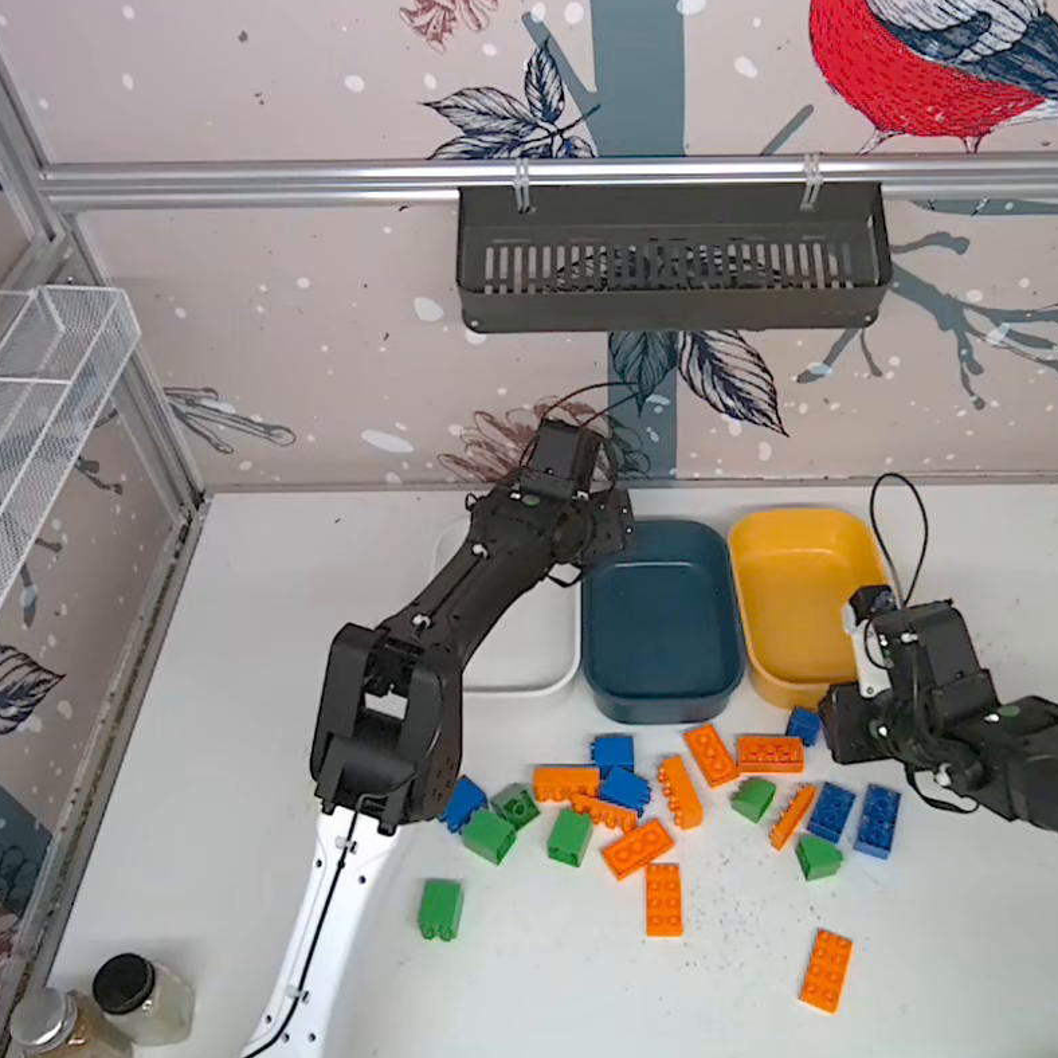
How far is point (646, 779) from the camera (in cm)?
96.4
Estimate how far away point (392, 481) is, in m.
1.273
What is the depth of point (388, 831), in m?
0.671
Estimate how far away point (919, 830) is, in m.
0.924
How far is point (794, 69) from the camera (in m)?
0.899
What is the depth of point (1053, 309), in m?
1.096
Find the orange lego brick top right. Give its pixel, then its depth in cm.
(756, 752), 97.7 cm
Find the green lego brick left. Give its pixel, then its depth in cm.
(486, 834), 91.7 cm
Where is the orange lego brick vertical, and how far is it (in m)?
(677, 780), 0.956 m
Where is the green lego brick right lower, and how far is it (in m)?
(818, 858), 0.897 m
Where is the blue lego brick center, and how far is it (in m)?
(618, 784), 0.946 m
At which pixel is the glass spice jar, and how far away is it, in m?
(70, 1041), 0.734 m
